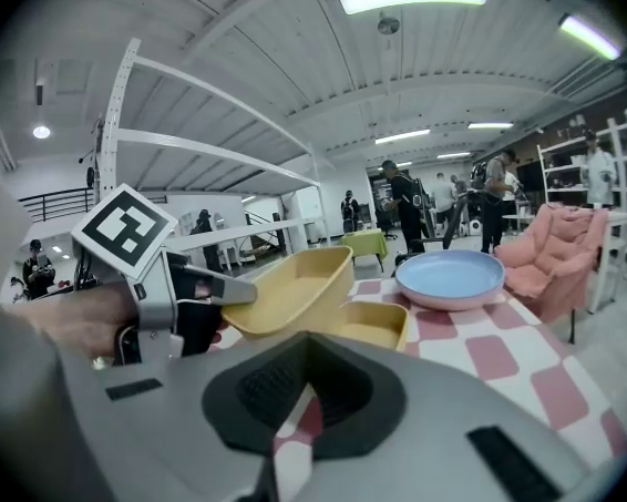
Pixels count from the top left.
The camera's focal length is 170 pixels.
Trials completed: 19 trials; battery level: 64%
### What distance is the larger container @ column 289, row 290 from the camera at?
Roughly 25.0 cm from the viewpoint.

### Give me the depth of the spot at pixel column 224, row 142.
Roughly 123.2 cm.

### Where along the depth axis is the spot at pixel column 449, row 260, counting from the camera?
About 39.8 cm from the camera.

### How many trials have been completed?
19 trials

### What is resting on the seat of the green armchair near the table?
The armchair near the table is pink, not green.

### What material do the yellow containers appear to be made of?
The yellow containers appear to be made of plastic.

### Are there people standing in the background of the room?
Yes, there are.

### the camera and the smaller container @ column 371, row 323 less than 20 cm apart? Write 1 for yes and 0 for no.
0

